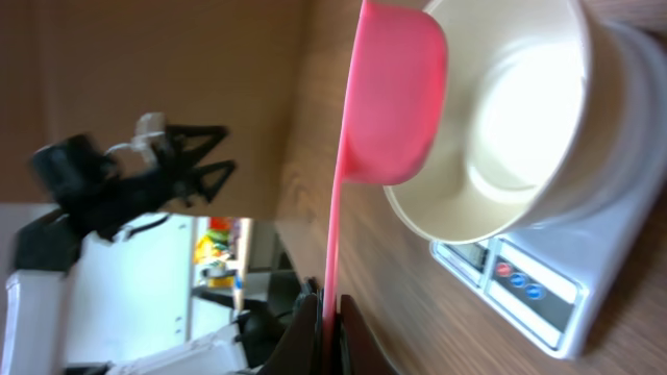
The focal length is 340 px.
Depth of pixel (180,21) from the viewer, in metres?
0.81
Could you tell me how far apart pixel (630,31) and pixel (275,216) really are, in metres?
0.97
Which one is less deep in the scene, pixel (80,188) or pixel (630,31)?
pixel (630,31)
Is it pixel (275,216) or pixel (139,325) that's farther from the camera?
pixel (139,325)
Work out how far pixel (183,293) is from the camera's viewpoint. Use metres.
2.66
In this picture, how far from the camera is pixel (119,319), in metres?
2.55
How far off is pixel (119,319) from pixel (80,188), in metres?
2.69
